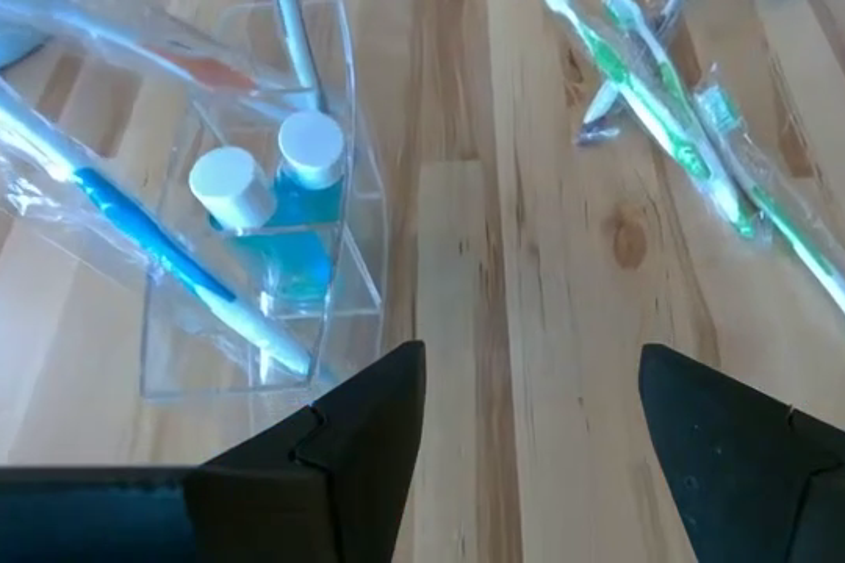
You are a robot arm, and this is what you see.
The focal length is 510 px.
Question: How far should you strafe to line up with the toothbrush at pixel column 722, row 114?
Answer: 12.1 cm right

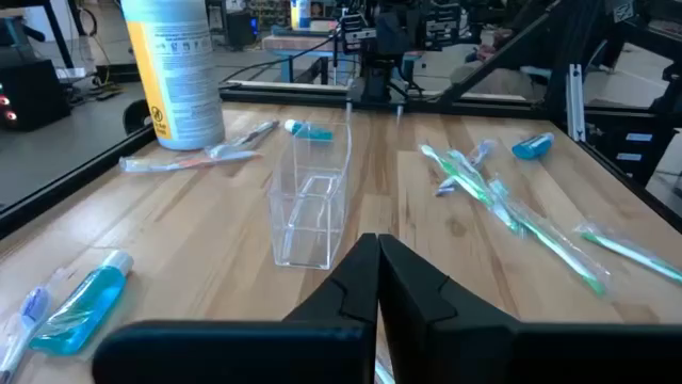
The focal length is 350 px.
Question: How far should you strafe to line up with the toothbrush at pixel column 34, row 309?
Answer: 25.4 cm left

